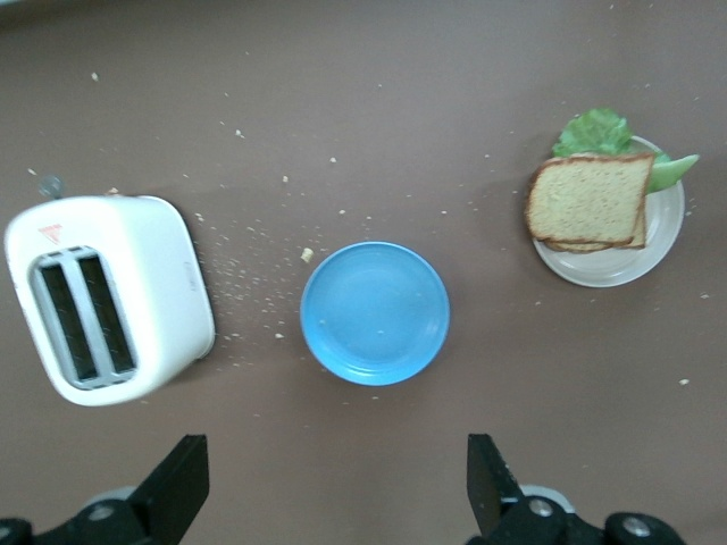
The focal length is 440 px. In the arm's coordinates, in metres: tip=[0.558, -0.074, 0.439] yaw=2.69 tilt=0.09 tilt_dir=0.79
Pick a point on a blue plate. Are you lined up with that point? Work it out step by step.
Blue plate: at (375, 307)
Where the gripper would land: (369, 266)
Offset right in the picture ≈ 0.007 m
Offset up in the picture ≈ -0.056 m
Picture right, in the arm's axes = (cos(yaw), sin(yaw)) = (cos(2.69), sin(2.69)) = (-0.900, 0.436)
Picture up, in the arm's axes = (-sin(yaw), cos(yaw)) = (-0.436, -0.900)
Move = offset right × picture right + offset up × picture up = 0.007 × (-0.900, 0.436) + (-0.056) × (-0.436, -0.900) = (0.018, 0.053) m
Goal = tip + move = (0.558, -0.074) + (0.018, 0.053) = (0.576, -0.021) m
Length of the move = √(0.018² + 0.053²) = 0.056 m
Lined up (within 0.02 m)? 0.056 ≥ 0.02, so no
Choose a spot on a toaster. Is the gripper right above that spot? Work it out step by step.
Toaster: at (107, 275)
Where the gripper would land: (369, 266)
Offset right in the picture ≈ -0.264 m
Offset up in the picture ≈ 0.020 m (measured parallel to the ground, though from here the point appears below the landing spot)
Picture right, in the arm's axes = (cos(yaw), sin(yaw)) = (cos(2.69), sin(2.69)) = (-0.900, 0.436)
Picture up, in the arm's axes = (-sin(yaw), cos(yaw)) = (-0.436, -0.900)
Move = offset right × picture right + offset up × picture up = -0.264 × (-0.900, 0.436) + 0.020 × (-0.436, -0.900) = (0.229, -0.133) m
Goal = tip + move = (0.558, -0.074) + (0.229, -0.133) = (0.787, -0.207) m
Length of the move = √(0.229² + (-0.133)²) = 0.265 m
Lined up (within 0.02 m)? 0.265 ≥ 0.02, so no
